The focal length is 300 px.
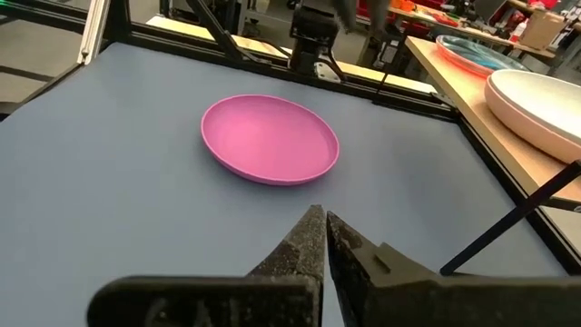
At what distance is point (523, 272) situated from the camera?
361mm

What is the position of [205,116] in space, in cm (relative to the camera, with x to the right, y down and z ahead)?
(-11.8, -6.8, 40.5)

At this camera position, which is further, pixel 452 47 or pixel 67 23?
pixel 67 23

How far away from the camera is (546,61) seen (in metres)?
2.771

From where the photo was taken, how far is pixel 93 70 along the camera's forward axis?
459mm

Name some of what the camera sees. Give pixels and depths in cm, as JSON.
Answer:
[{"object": "purple plate", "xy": [270, 138], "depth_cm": 43.3}]

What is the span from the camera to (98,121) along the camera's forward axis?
1.230ft

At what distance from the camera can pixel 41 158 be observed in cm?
31.1

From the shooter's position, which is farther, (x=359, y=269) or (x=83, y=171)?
(x=83, y=171)

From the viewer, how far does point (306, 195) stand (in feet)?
1.205

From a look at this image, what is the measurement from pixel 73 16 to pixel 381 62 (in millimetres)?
2547

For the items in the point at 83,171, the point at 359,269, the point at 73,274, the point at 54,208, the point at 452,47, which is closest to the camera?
the point at 359,269

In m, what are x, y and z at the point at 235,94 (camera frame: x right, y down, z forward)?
(-0.097, -0.122, 0.508)

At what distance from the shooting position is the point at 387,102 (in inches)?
24.73

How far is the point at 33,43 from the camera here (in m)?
2.117

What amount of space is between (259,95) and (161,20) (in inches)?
14.86

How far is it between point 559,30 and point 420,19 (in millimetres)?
1256

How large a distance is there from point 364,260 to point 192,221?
0.865 feet
